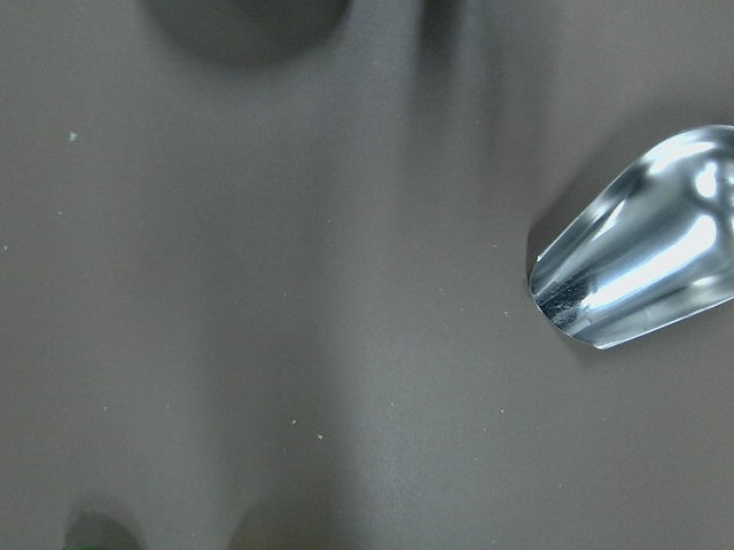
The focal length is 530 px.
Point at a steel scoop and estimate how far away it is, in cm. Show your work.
Location: (643, 260)
Endpoints: (618, 177), (677, 320)
Span in pixels = sqrt((677 - 618)**2 + (320 - 177)**2) = 155 px
Real span ~ 9.3 cm
Distance from the camera = focal length * real span / span in pixels = 530 * 9.3 / 155 = 31.8 cm
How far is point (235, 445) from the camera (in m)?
0.342
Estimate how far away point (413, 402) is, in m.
0.336
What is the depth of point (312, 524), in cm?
34.4
